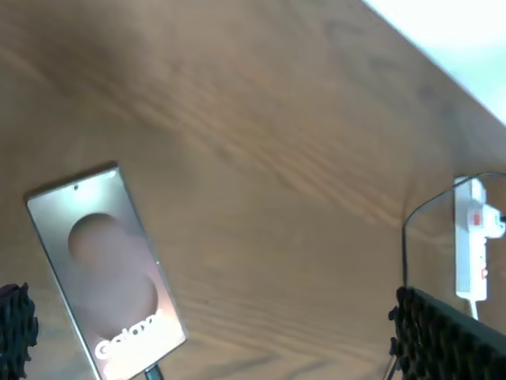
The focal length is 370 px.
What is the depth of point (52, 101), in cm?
29.5
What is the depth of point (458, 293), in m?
0.590
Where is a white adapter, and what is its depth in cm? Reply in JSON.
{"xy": [479, 224], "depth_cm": 58.0}
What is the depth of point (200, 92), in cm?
37.8
